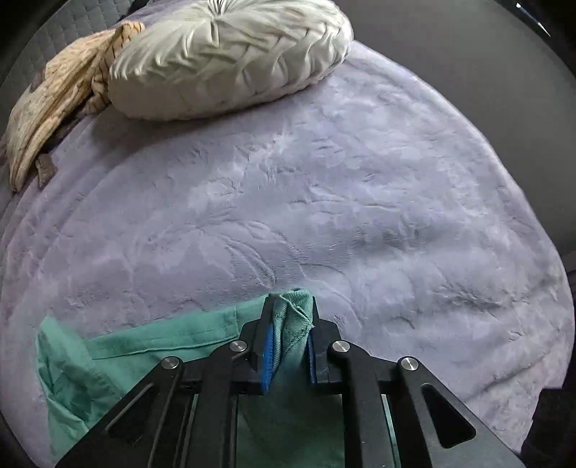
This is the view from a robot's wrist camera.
camera to the point at (138, 93) distance pls
Use centimeters. Just the number.

14.1

Estimate how far the point at (422, 191) lies from the point at (336, 93) in the physical scene. Use centimeters. Just the number.

14.5

For this image, is the camera closer to the point at (197, 350) or not, when compared with the point at (422, 191)?

yes

Depth estimate for the point at (172, 304), please. Use centimeters. Just the number.

13.0

how much behind the point at (282, 183) is the point at (336, 93)
Use centimeters. Just the number.

4.2

